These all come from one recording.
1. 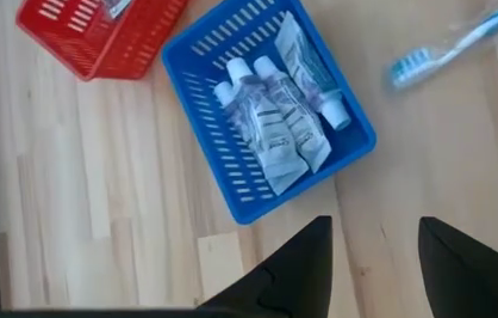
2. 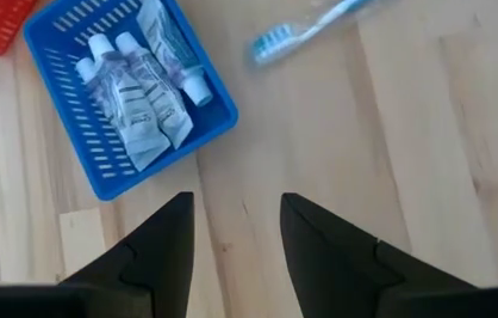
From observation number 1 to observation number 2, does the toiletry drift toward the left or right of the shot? left
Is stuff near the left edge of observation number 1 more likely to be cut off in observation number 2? yes
